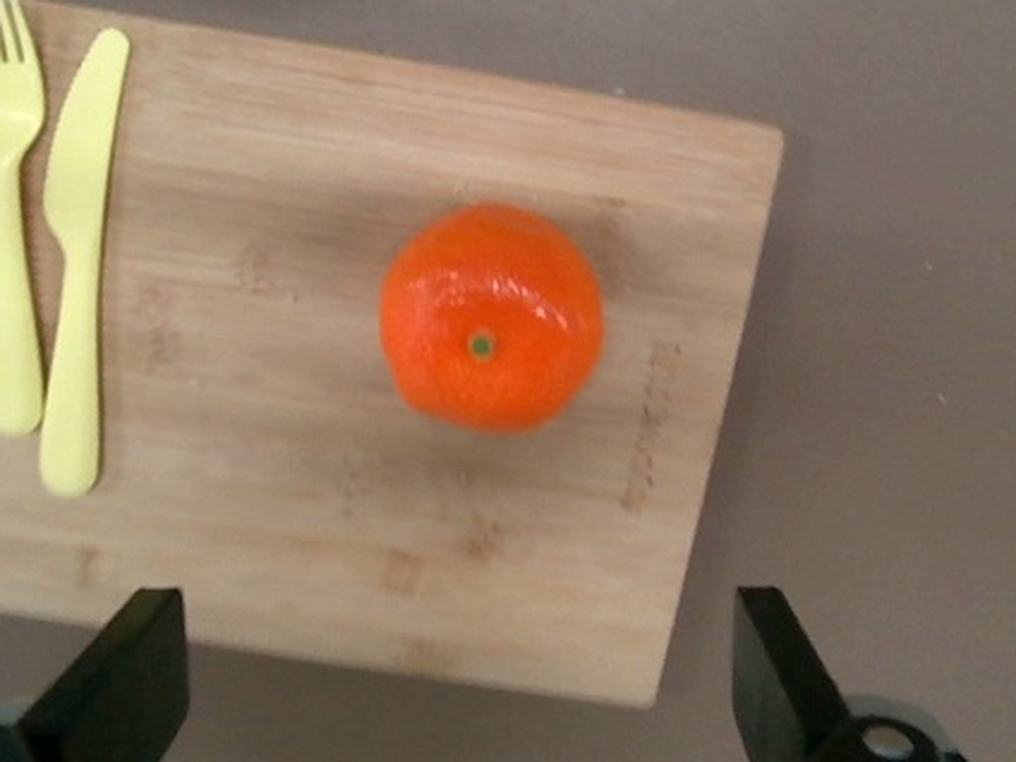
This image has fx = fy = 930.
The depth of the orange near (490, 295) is 0.283m.
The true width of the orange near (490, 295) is 0.071m.
